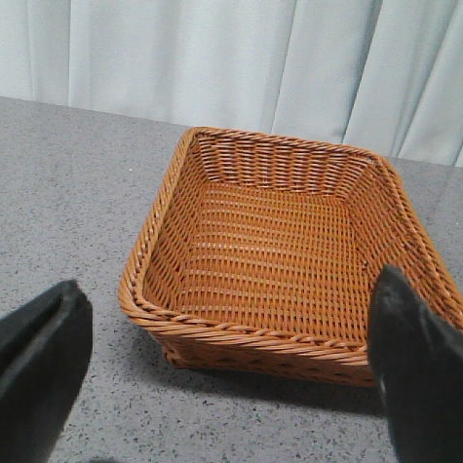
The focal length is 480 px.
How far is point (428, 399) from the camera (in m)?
0.085
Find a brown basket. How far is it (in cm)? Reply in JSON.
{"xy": [270, 234], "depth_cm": 49.2}
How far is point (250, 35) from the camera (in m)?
0.687
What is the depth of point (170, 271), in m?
0.384
